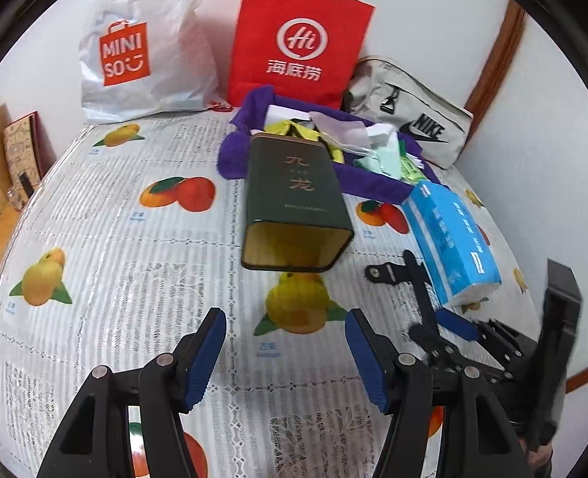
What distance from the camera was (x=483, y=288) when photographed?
20.0cm

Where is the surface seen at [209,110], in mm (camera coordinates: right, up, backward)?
(-146, 230, -357)

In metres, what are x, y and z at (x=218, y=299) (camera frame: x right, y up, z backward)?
(-0.057, -0.046, -0.170)

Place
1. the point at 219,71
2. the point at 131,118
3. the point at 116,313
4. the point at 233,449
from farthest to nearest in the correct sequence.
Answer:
the point at 219,71 > the point at 131,118 > the point at 116,313 > the point at 233,449

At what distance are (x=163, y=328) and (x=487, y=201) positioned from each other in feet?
2.770

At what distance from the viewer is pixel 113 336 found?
0.414 feet

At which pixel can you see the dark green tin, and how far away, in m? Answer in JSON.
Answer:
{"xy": [297, 192], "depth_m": 0.172}

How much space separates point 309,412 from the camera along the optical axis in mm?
134

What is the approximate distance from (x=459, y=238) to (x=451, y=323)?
0.093 m

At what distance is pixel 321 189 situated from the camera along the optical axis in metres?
0.182

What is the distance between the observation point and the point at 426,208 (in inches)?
10.40

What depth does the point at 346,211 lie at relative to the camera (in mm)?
176

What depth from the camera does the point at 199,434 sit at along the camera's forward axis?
0.346 ft

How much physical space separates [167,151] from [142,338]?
0.757 ft

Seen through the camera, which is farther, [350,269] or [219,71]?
[219,71]

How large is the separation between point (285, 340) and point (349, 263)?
3.99 inches

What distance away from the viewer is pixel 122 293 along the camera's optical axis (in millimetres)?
148

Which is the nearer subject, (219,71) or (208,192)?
(208,192)
